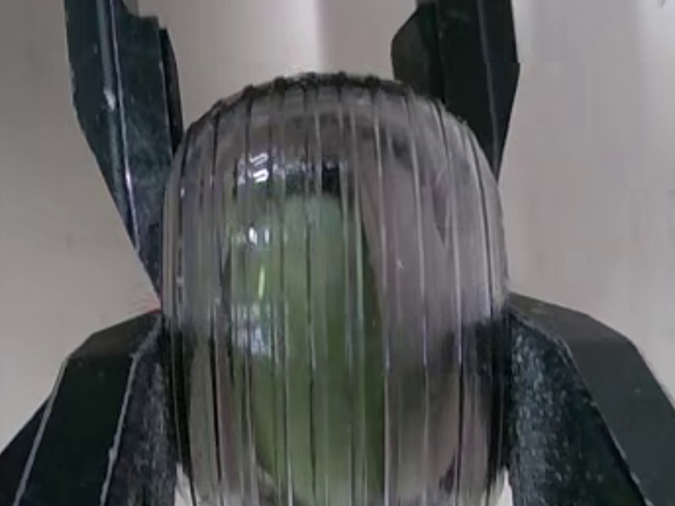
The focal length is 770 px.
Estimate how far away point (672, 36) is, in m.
0.181
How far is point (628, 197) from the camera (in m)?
0.182
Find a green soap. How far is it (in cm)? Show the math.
Location: (307, 361)
Edge pixels: (234, 359), (381, 351)
Span in pixels = sqrt((381 - 234)**2 + (359 - 351)**2) = 147 px
True span ~ 1.6 cm
Depth = focal length * true span / span in pixels = 770 * 1.6 / 147 = 8.4 cm
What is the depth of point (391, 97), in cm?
9.4
